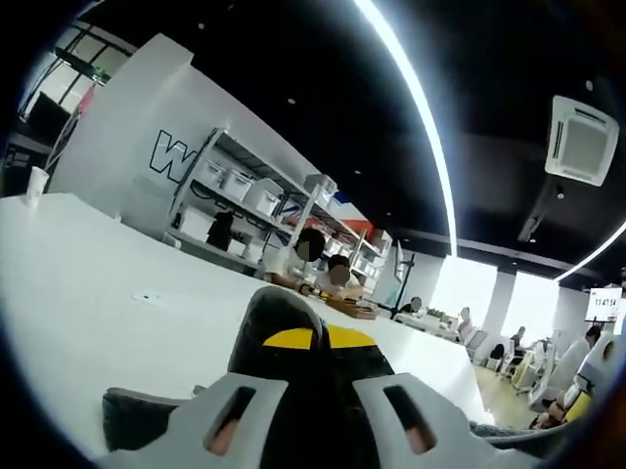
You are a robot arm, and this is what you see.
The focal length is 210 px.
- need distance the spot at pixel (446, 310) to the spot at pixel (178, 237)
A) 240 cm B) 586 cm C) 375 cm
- B) 586 cm
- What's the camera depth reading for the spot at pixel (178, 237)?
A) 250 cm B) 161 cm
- B) 161 cm
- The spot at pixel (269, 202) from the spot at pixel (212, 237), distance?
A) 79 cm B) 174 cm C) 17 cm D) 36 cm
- A) 79 cm
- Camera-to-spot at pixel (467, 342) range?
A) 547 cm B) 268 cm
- B) 268 cm
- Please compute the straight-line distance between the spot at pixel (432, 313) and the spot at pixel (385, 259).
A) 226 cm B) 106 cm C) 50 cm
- A) 226 cm
